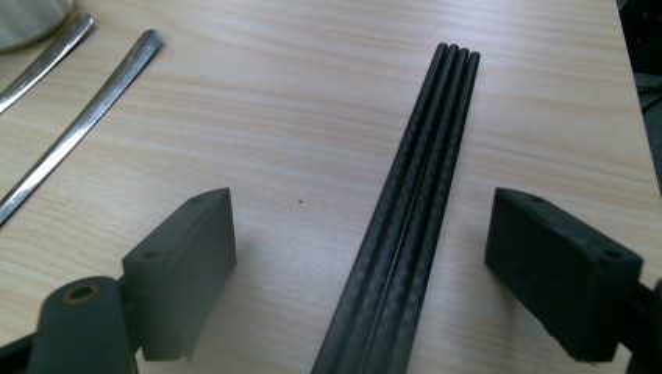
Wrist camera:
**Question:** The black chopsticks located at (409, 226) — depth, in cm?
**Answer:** 10.5 cm.

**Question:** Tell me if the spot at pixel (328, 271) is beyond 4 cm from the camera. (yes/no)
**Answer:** Yes.

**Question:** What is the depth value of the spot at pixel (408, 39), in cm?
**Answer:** 15.2 cm.

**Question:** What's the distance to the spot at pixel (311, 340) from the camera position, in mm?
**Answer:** 93 mm.

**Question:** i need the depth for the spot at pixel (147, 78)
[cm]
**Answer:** 14.2 cm.

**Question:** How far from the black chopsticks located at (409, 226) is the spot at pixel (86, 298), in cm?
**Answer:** 8.2 cm.

